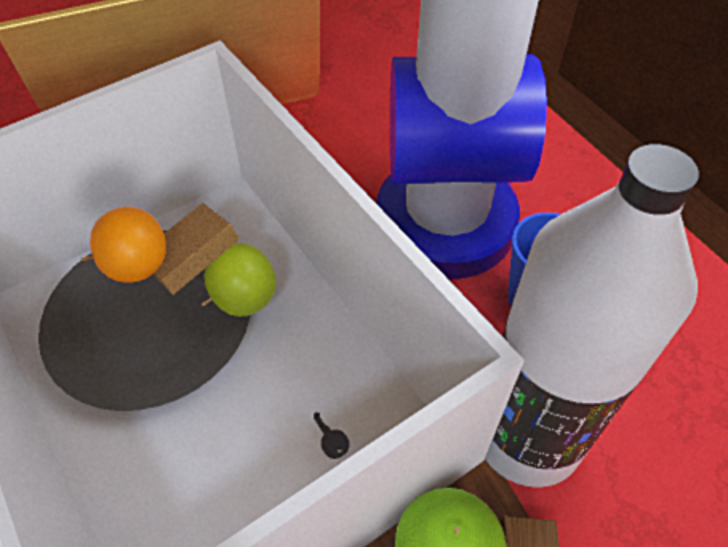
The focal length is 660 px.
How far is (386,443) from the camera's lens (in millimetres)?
378

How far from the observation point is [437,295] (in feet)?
1.458

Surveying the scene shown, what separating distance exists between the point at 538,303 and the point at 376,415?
238 millimetres

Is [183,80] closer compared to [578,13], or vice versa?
[183,80]

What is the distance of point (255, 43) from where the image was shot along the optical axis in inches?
27.45

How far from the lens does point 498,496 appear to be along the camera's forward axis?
1.741 feet

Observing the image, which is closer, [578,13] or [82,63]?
[82,63]

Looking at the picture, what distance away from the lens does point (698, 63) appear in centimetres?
148.8

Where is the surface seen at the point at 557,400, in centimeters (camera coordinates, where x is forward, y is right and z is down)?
(41.5, 11.8, 7.8)

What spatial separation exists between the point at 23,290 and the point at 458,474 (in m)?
0.446

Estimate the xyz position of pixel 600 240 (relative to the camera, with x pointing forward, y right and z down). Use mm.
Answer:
(332, 116, -16)

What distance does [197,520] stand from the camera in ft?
1.687

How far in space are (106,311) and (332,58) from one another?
444mm

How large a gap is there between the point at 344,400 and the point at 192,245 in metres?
0.185

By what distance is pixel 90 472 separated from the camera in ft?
1.755

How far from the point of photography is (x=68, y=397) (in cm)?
57.3
